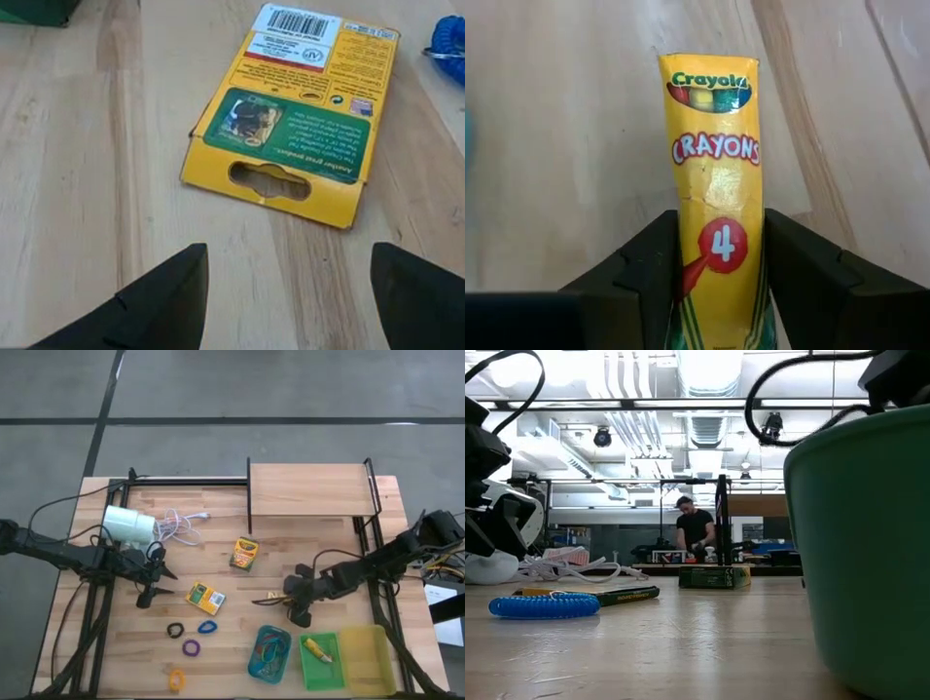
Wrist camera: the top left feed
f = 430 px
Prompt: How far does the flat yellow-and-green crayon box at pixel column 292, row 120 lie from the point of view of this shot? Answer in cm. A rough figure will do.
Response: Around 17 centimetres

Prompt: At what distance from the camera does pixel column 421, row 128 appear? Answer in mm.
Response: Around 183 millimetres

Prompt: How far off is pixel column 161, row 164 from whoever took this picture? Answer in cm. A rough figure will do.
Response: Around 17 centimetres

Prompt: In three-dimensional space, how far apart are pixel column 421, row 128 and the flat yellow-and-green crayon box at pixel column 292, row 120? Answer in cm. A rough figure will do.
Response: Around 6 centimetres

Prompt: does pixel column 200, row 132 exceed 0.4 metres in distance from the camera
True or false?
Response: False

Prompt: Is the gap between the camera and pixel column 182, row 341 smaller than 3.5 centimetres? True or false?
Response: False

